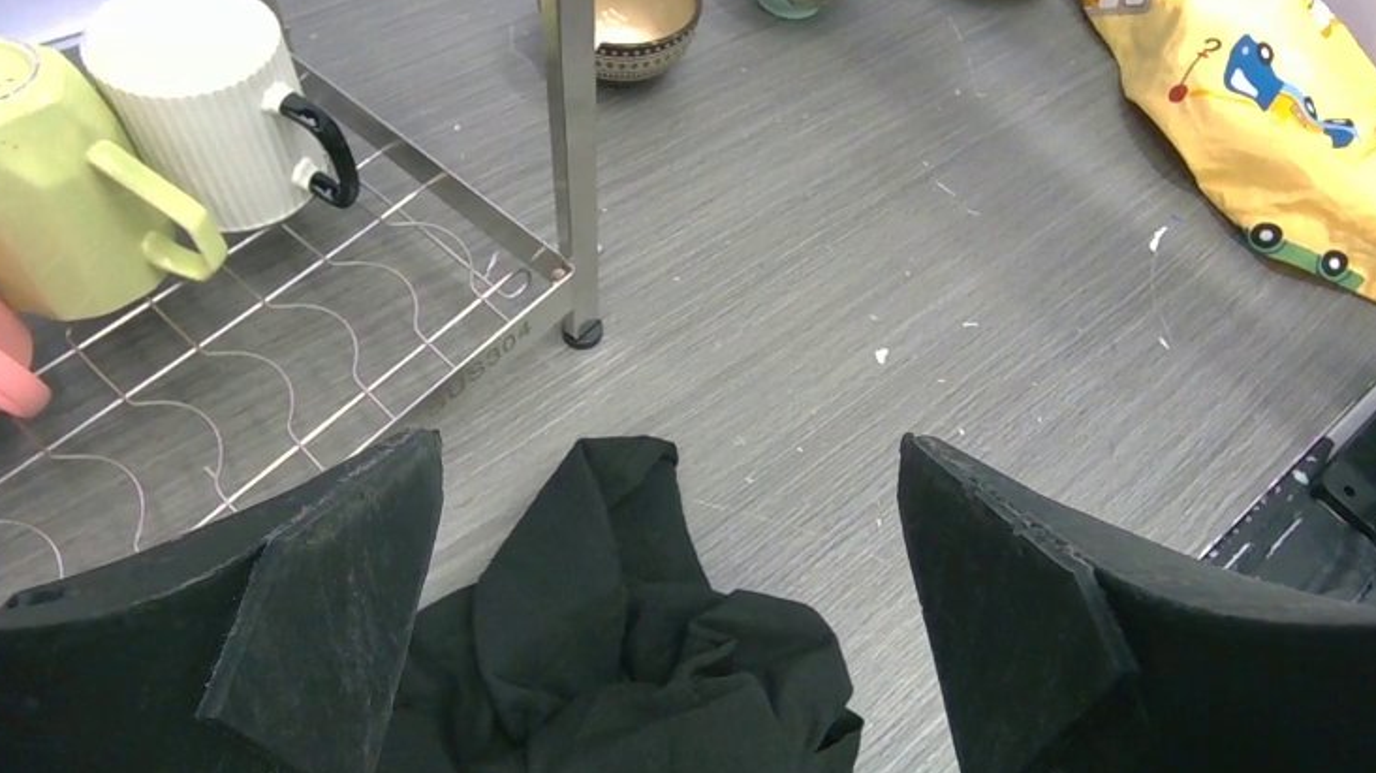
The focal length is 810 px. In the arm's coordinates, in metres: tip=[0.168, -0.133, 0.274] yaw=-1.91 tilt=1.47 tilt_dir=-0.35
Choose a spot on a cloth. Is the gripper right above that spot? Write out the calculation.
Cloth: pixel (713, 683)
Where the gripper would land: (636, 672)
Offset right in the picture ≈ 0.027 m
Offset up in the picture ≈ -0.005 m
Picture right, in the arm's axes = (cos(yaw), sin(yaw)) = (cos(-1.91), sin(-1.91)) = (-0.333, -0.943)
Picture up, in the arm's axes = (-sin(yaw), cos(yaw)) = (0.943, -0.333)
Move = offset right × picture right + offset up × picture up = 0.027 × (-0.333, -0.943) + (-0.005) × (0.943, -0.333) = (-0.014, -0.024) m
Target = tip + move = (0.168, -0.133) + (-0.014, -0.024) = (0.154, -0.157) m
Length of the move = √((-0.014)² + (-0.024)²) = 0.028 m
Lined up (within 0.02 m)? 0.028 ≥ 0.02, so no
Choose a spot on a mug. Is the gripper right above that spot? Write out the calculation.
Mug: pixel (181, 51)
Where the gripper would land: (636, 672)
Offset right in the picture ≈ -0.218 m
Offset up in the picture ≈ 0.251 m
Picture right, in the arm's axes = (cos(yaw), sin(yaw)) = (cos(-1.91), sin(-1.91)) = (-0.333, -0.943)
Picture up, in the arm's axes = (-sin(yaw), cos(yaw)) = (0.943, -0.333)
Move = offset right × picture right + offset up × picture up = -0.218 × (-0.333, -0.943) + 0.251 × (0.943, -0.333) = (0.309, 0.122) m
Target = tip + move = (0.168, -0.133) + (0.309, 0.122) = (0.477, -0.011) m
Length of the move = √(0.309² + 0.122²) = 0.332 m
Lined up (within 0.02 m)? 0.332 ≥ 0.02, so no
